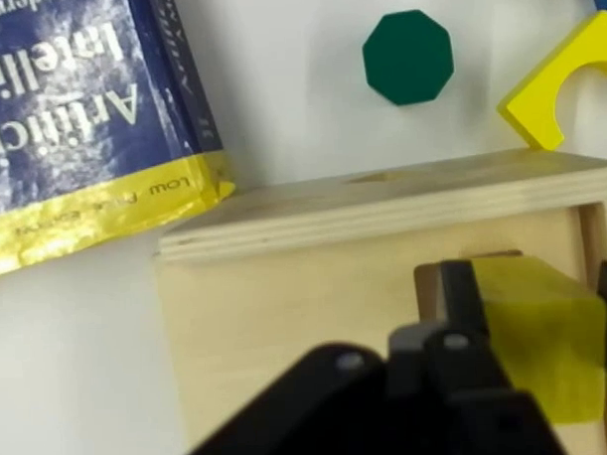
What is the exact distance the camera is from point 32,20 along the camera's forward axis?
0.315 m

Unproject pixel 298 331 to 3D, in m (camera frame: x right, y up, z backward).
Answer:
(-0.001, -0.033, -0.232)

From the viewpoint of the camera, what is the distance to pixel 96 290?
381 mm

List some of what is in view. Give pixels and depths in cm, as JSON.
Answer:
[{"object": "wooden shape-sorter box", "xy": [286, 315], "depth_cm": 23.1}]

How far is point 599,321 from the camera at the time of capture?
0.155m

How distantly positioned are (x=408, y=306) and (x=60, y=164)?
0.170m

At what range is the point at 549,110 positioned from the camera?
12.37 inches

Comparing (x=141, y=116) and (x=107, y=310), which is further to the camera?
(x=107, y=310)

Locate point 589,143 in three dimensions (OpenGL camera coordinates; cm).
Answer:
(14.1, 4.1, -34.4)

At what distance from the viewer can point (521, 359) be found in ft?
0.527

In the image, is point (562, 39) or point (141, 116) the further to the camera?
point (562, 39)

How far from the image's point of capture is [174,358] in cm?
23.4

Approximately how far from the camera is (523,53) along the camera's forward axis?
0.342 m

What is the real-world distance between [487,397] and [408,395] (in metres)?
0.020

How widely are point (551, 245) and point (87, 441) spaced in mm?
275

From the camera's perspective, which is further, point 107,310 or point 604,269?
point 107,310

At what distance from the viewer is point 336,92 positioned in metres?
0.355

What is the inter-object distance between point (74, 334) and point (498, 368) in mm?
308
